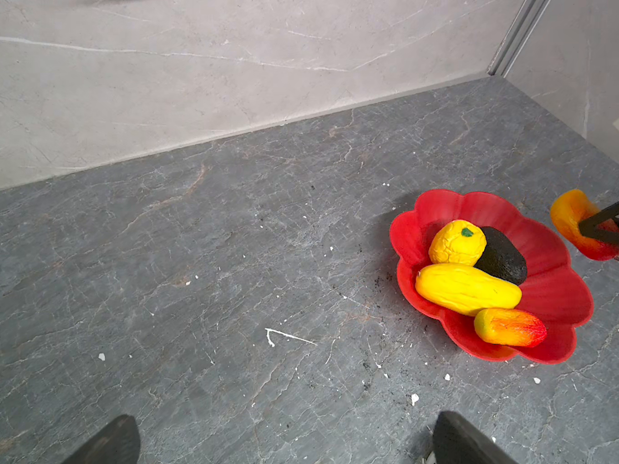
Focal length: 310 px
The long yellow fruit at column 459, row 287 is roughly 5.7 cm across.
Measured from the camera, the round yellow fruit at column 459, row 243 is 41.3 cm away.
